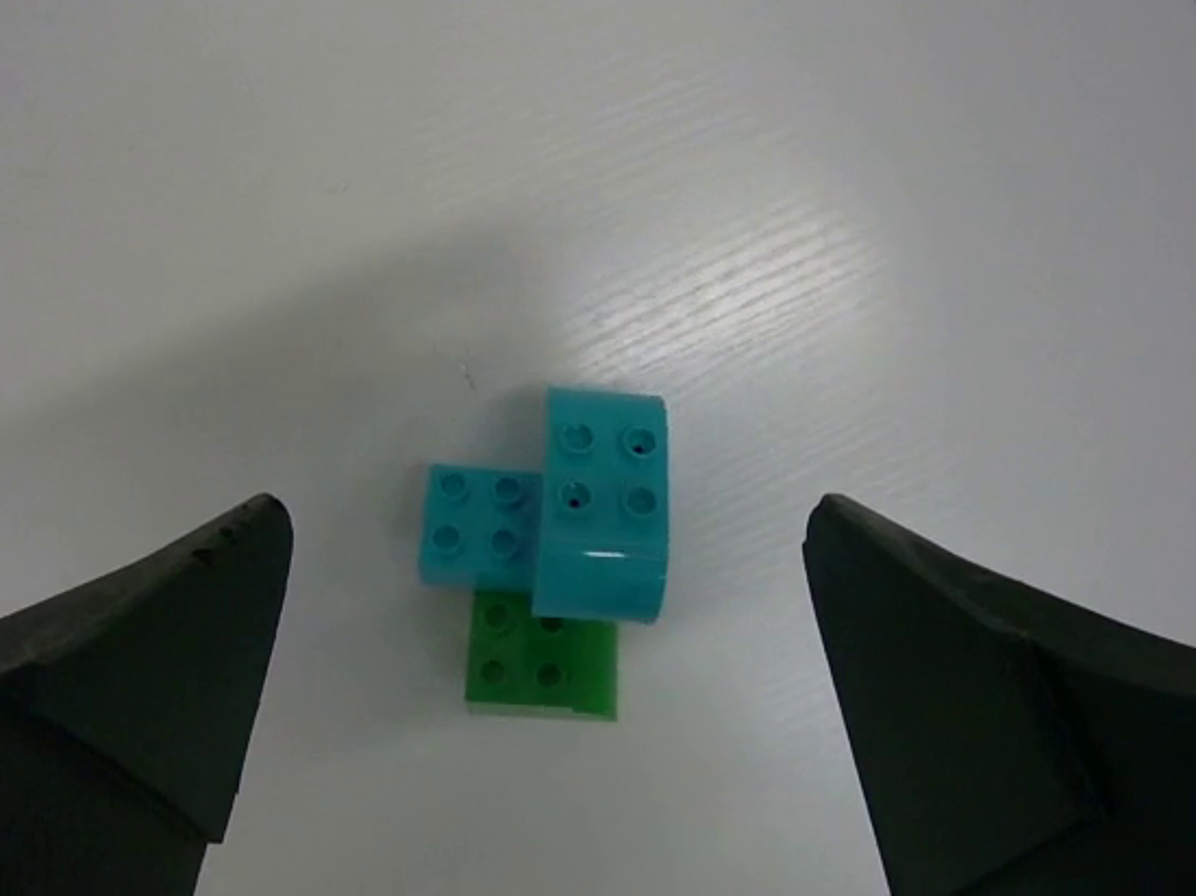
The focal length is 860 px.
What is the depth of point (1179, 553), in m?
0.300
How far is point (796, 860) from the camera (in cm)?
29.9
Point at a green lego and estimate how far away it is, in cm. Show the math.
Pixel: (533, 666)
Edges: (470, 650), (615, 659)
Span in pixels = √((615 - 470)² + (659 - 650)²) = 145 px
Real span ≈ 4.3 cm
Depth = focal length × real span / span in pixels = 860 × 4.3 / 145 = 25.5 cm
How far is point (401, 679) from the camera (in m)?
0.289
